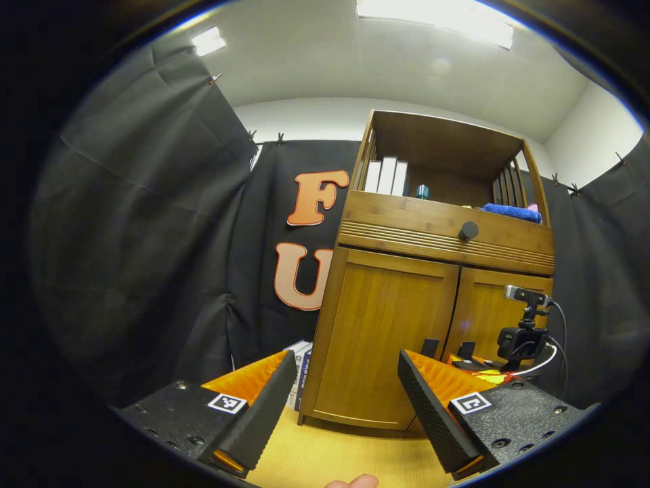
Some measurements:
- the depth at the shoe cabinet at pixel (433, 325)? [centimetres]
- The depth is 38.8 cm.
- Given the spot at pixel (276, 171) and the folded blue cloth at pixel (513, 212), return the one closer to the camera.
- The nearer one is the folded blue cloth at pixel (513, 212).
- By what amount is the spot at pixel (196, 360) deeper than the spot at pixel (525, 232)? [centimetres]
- It's 30.3 cm farther away.
